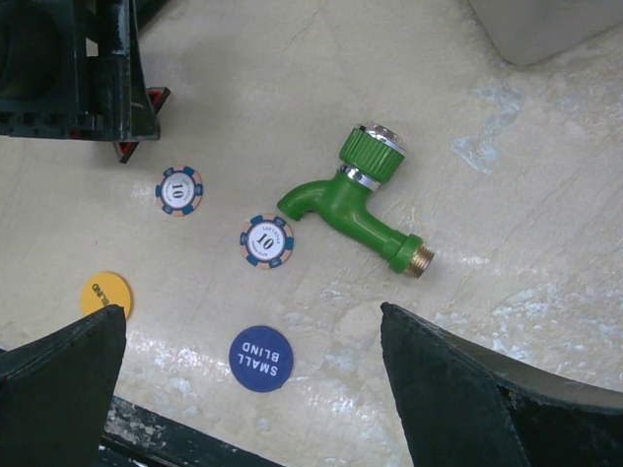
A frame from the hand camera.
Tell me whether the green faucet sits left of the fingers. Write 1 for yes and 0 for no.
0
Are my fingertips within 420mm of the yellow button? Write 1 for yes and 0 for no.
1
